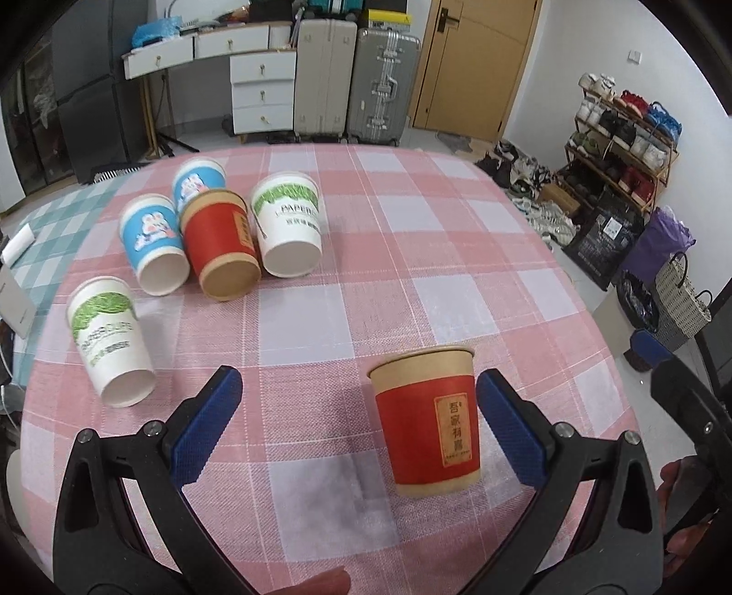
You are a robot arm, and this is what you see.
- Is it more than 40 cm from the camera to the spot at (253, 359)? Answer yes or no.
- No.
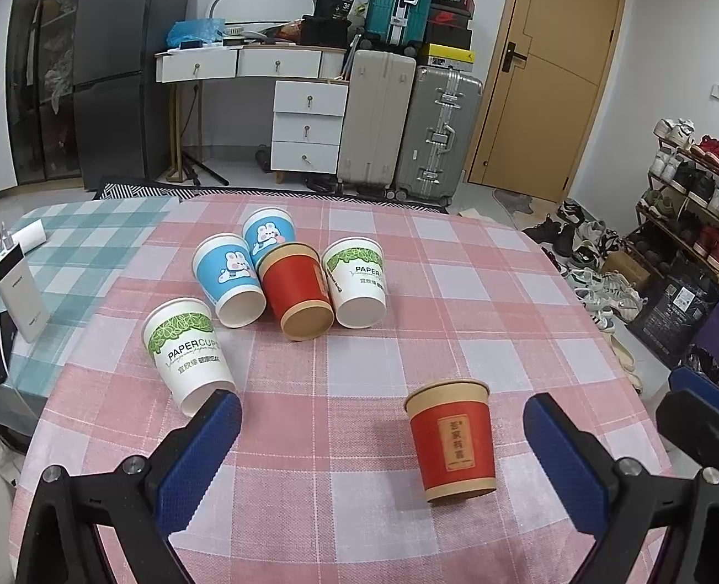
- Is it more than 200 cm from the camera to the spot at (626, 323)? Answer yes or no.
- No.
